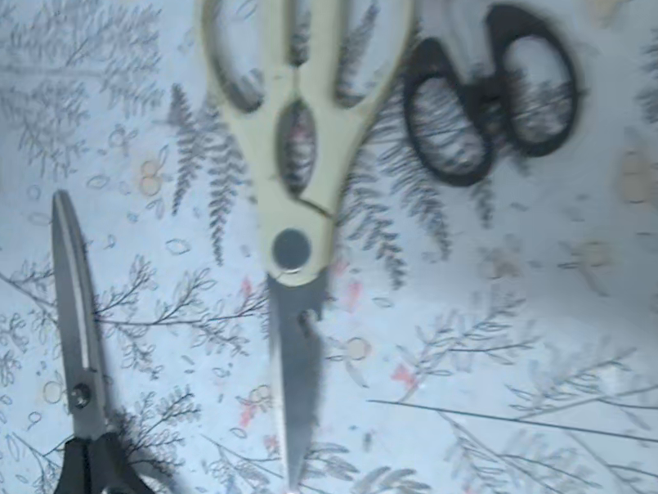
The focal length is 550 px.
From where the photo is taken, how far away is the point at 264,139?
0.687 ft

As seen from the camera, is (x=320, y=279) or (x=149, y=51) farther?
(x=149, y=51)

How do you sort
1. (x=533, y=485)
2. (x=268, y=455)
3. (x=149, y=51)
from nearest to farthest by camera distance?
(x=533, y=485), (x=268, y=455), (x=149, y=51)

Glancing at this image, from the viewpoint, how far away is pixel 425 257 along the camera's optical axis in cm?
20.2

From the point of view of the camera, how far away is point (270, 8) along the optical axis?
21.7cm

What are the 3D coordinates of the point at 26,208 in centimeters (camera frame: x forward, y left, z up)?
(24.3, 13.2, 1.4)

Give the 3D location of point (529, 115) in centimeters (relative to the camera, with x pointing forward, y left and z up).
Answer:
(19.8, -7.0, 4.2)

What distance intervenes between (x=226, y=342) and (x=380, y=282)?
0.066m

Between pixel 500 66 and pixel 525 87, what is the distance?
1.2 cm

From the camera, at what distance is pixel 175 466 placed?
0.217 meters

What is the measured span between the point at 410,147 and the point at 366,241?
1.39 inches

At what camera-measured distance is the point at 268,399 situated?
0.693ft

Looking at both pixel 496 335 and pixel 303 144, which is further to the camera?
pixel 303 144

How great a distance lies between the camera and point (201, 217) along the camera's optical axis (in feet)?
0.734

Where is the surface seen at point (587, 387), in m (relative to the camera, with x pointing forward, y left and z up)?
(0.184, -0.088, -0.045)

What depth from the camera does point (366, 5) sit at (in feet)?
0.711

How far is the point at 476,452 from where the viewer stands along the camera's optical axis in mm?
190

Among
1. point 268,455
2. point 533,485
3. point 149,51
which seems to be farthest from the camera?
point 149,51

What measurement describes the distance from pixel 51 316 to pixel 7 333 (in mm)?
23

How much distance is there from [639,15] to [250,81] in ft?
0.455

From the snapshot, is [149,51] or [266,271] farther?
[149,51]

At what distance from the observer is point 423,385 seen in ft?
0.646

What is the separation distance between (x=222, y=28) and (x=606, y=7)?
14.1 centimetres
